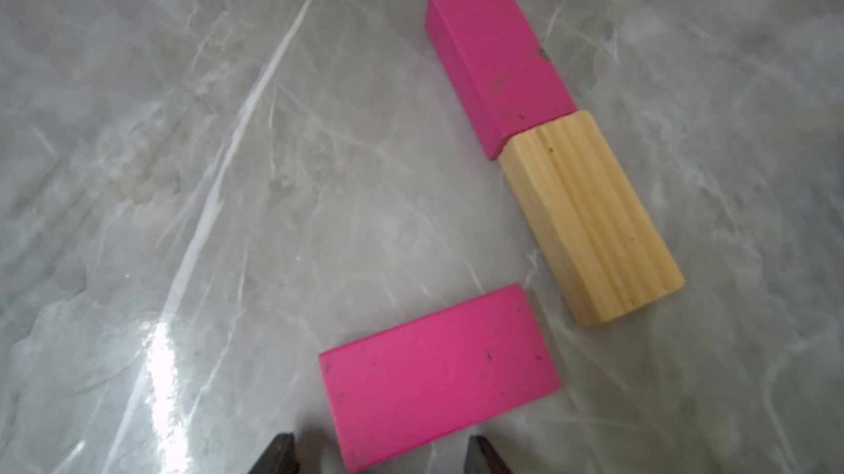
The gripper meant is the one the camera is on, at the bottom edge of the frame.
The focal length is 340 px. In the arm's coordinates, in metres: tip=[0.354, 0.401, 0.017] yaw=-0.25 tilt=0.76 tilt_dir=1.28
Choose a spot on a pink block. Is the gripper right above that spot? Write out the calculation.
Pink block: pixel (417, 382)
Going straight down, the gripper lands at: (384, 455)
Gap right in the image ≈ 0.008 m
Gap up in the image ≈ 0.018 m
Image right, in the arm's axes = (cos(yaw), sin(yaw)) = (cos(-0.25), sin(-0.25)) = (0.969, -0.247)
Image up, in the arm's axes = (-sin(yaw), cos(yaw)) = (0.247, 0.969)
Move = gap right × image right + gap up × image up = 0.008 × (0.969, -0.247) + 0.018 × (0.247, 0.969) = (0.012, 0.015) m
Target = tip + move = (0.354, 0.401) + (0.012, 0.015) = (0.366, 0.416) m
Distance to move = √(0.012² + 0.015²) = 0.019 m
Lined up (within 0.02 m)? 0.019 < 0.02, so yes
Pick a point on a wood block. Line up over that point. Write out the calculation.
Wood block: pixel (605, 250)
Going straight down, the gripper lands at: (384, 455)
Gap right in the image ≈ 0.064 m
Gap up in the image ≈ 0.053 m
Image right, in the arm's axes = (cos(yaw), sin(yaw)) = (cos(-0.25), sin(-0.25)) = (0.969, -0.247)
Image up, in the arm's axes = (-sin(yaw), cos(yaw)) = (0.247, 0.969)
Move = gap right × image right + gap up × image up = 0.064 × (0.969, -0.247) + 0.053 × (0.247, 0.969) = (0.075, 0.036) m
Target = tip + move = (0.354, 0.401) + (0.075, 0.036) = (0.429, 0.437) m
Distance to move = √(0.075² + 0.036²) = 0.083 m
Lined up already (within 0.02 m)? 0.083 ≥ 0.02, so no
